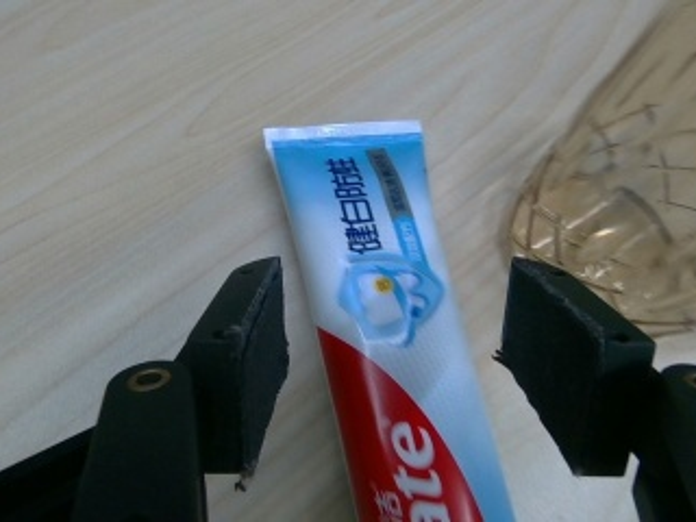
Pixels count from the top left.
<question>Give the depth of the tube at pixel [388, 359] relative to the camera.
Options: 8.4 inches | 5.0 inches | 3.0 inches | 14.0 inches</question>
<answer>5.0 inches</answer>
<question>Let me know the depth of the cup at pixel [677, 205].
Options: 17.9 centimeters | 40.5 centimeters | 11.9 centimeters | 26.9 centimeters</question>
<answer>17.9 centimeters</answer>
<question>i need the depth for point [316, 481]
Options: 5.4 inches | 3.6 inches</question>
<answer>5.4 inches</answer>
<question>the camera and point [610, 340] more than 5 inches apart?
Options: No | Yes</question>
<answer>No</answer>
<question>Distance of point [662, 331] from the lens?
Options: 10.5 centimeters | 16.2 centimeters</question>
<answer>16.2 centimeters</answer>
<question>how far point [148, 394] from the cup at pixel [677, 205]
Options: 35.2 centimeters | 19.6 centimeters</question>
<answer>19.6 centimeters</answer>
